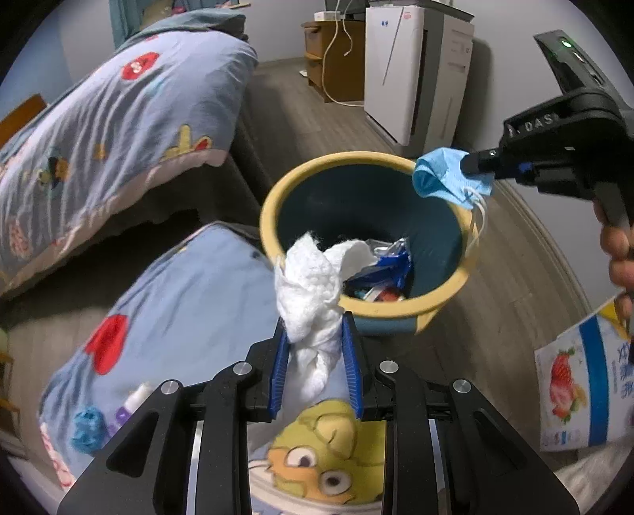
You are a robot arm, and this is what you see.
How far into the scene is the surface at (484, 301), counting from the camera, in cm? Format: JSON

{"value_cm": 47.1}

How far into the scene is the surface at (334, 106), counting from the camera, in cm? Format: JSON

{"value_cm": 110.1}

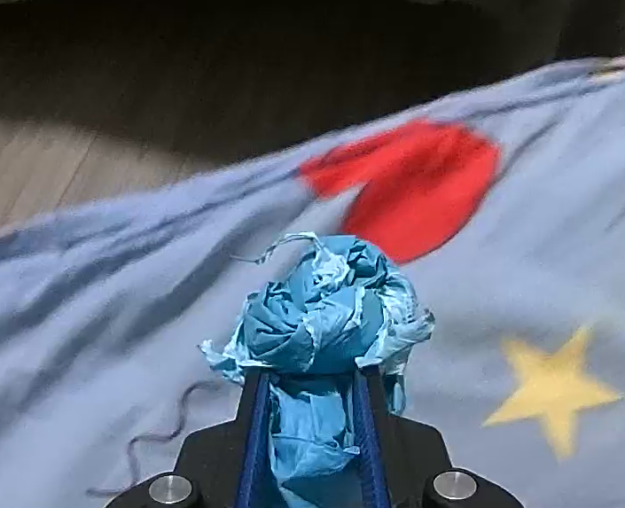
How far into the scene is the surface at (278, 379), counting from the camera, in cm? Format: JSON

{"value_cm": 11.9}

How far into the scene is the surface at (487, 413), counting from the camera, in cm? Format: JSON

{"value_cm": 18.0}

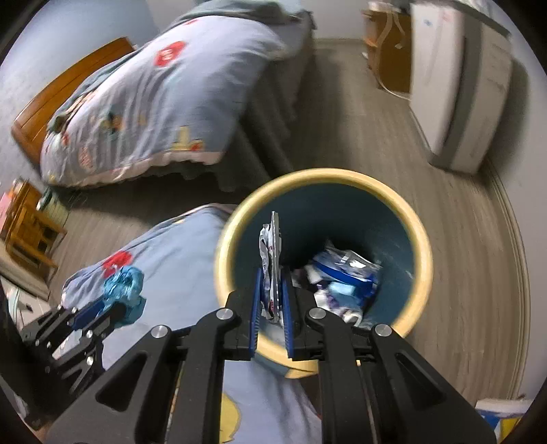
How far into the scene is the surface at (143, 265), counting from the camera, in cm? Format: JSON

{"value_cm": 31.5}

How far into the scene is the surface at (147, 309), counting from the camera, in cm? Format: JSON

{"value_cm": 26.9}

